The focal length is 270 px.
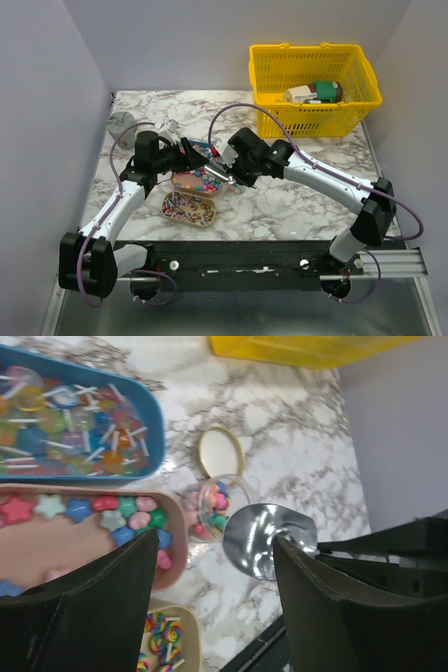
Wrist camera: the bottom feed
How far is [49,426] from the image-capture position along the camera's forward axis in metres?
0.238

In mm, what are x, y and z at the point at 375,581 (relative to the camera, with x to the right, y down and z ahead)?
(114, 57, 207)

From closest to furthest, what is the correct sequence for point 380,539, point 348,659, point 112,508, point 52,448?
point 348,659 → point 380,539 → point 52,448 → point 112,508

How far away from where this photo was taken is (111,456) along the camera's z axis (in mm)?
275

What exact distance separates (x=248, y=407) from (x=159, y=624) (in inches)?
13.79

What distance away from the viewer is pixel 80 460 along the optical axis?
0.853ft

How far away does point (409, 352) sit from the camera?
25.00 inches

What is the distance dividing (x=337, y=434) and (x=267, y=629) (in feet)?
1.617

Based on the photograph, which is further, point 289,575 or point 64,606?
point 289,575

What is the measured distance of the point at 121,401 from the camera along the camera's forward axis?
286mm

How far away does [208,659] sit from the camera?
14.01 inches

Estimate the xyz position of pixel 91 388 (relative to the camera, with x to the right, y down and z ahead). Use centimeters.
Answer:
(-13.0, -11.5, 26.2)

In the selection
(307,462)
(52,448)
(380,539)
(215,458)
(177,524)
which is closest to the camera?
(380,539)

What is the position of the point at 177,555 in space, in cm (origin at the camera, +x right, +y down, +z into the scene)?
(-5.3, 5.4, 30.7)

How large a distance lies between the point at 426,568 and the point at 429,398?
0.641m

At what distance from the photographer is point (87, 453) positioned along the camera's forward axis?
265 millimetres

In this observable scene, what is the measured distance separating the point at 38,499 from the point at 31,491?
0.015 metres

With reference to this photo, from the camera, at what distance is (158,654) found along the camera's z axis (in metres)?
0.295

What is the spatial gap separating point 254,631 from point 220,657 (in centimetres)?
6.9

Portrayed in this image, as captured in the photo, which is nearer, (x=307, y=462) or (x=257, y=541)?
(x=257, y=541)

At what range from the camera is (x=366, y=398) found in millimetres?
724

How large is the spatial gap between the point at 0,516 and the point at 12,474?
3.4cm

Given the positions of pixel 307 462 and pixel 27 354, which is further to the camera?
pixel 307 462
